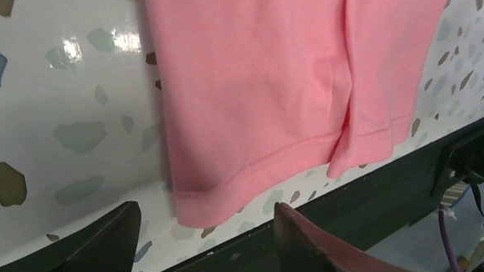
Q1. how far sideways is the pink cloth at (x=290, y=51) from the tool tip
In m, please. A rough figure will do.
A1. right by 0.04 m

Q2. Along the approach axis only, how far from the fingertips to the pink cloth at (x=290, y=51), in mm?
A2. approximately 72 mm

